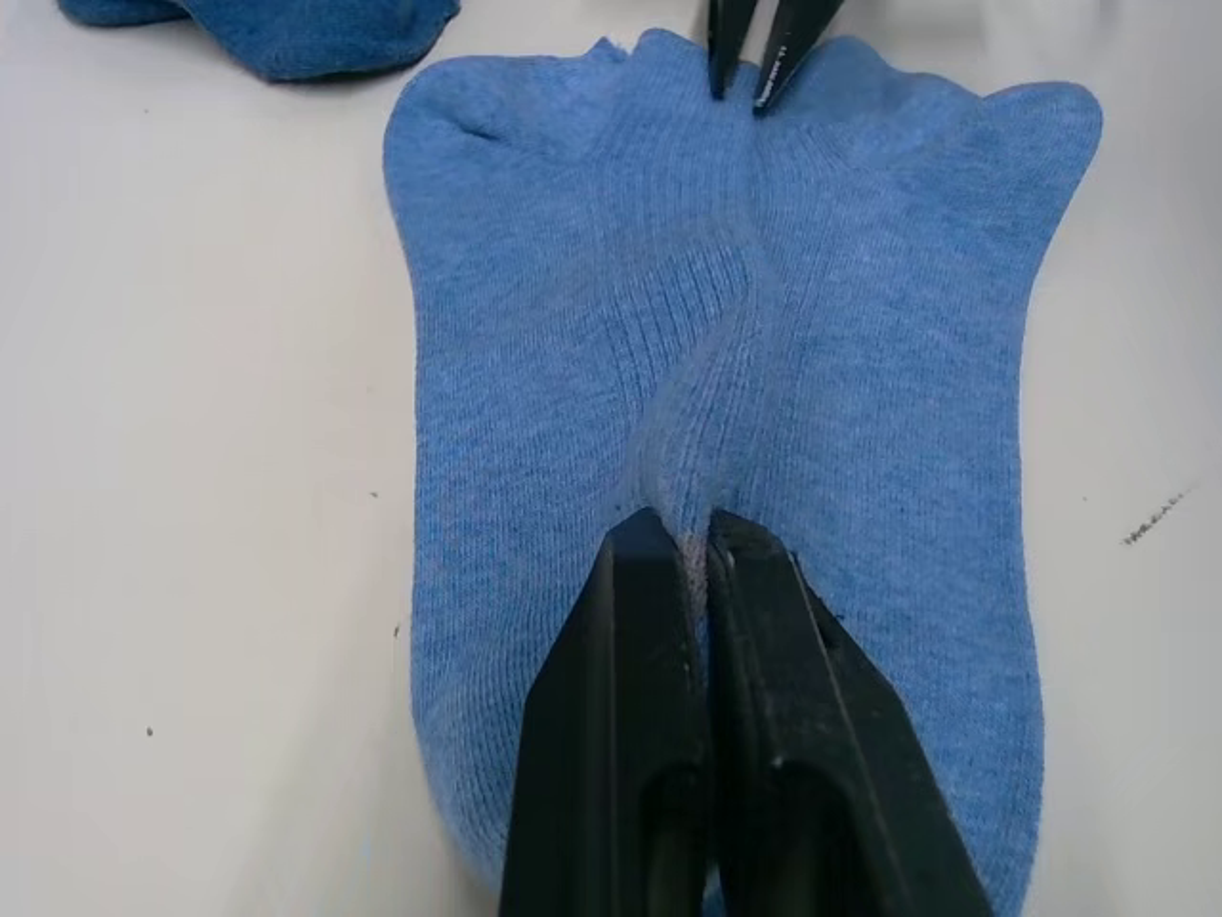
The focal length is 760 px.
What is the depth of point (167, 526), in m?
0.151
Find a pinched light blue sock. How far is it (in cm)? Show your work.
Position in the image: (694, 306)
Edge pixels: (419, 444), (1017, 484)
Apparent size = sqrt((1017 - 419)^2 + (484 - 444)^2) = 599 px
Real size: about 9.9 cm
Distance from the camera = focal length * real size / apparent size = 760 * 9.9 / 599 = 12.6 cm
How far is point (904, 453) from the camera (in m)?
0.119
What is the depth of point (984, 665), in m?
0.102
